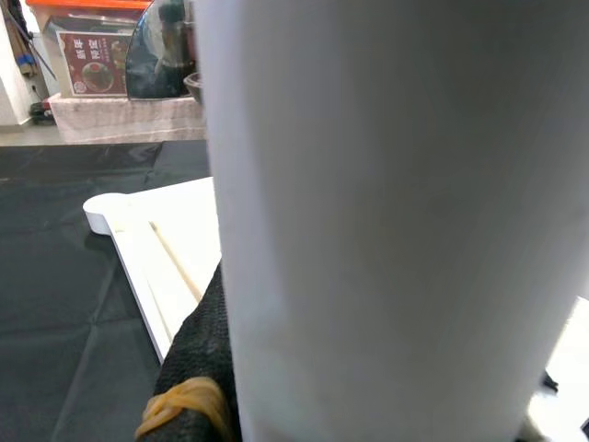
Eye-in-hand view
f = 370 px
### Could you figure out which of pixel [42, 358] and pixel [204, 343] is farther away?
pixel [42, 358]

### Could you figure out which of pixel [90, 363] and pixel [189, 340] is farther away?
pixel [90, 363]

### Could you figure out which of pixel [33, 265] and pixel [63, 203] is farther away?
pixel [63, 203]

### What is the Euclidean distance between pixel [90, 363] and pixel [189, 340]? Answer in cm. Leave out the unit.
29.4

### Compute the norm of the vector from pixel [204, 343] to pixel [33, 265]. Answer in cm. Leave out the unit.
43.9

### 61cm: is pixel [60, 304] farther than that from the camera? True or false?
false

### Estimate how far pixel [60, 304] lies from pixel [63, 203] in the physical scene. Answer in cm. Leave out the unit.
23.4

